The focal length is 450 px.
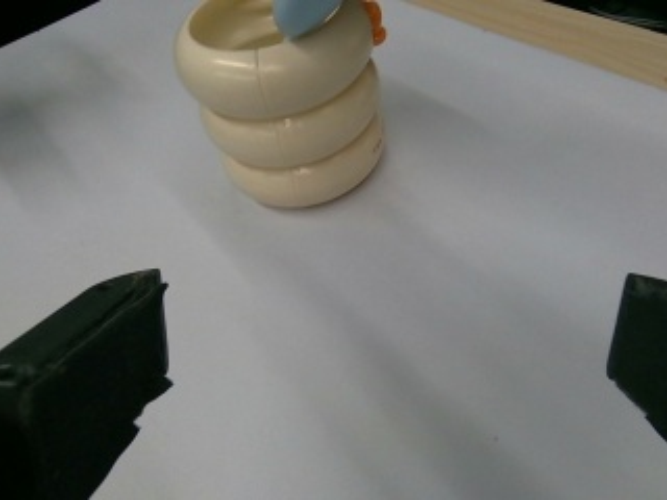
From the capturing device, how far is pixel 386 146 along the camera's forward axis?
0.293m

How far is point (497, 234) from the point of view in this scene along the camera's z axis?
0.238 meters

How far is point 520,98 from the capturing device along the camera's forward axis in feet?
0.977

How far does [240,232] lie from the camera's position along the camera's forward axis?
27.2cm

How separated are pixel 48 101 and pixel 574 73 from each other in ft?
1.417

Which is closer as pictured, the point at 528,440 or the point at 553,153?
the point at 528,440

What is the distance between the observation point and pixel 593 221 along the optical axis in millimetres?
232

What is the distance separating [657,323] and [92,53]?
52.0 centimetres

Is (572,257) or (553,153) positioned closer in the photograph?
(572,257)

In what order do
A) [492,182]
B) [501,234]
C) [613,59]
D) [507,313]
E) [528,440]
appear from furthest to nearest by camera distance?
[613,59] > [492,182] > [501,234] > [507,313] > [528,440]

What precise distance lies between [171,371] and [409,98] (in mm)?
233

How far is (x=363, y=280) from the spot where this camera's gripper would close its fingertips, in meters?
0.124

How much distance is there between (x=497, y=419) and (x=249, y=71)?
0.597ft

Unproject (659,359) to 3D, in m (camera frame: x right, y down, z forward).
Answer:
(0.054, 0.018, 0.073)

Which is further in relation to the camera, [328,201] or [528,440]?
[328,201]

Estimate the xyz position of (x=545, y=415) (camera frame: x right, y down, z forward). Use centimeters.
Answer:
(8.6, 6.7, 18.2)

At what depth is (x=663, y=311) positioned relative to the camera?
7.1cm

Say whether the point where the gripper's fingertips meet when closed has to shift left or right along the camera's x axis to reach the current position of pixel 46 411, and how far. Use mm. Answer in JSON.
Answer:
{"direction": "left", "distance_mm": 47}

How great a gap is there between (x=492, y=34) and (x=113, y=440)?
14.75 inches

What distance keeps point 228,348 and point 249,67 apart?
5.25 inches

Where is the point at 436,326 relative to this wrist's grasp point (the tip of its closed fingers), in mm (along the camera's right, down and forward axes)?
(38, 29, 101)

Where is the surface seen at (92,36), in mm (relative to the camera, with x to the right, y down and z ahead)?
(-250, -222, 472)

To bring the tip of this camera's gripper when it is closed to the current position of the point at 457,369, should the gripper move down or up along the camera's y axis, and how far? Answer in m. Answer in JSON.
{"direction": "down", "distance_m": 0.047}

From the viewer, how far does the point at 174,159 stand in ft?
1.069

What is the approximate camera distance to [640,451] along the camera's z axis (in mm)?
168

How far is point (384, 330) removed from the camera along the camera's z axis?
0.713 feet

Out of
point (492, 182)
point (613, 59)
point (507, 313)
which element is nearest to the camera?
point (507, 313)
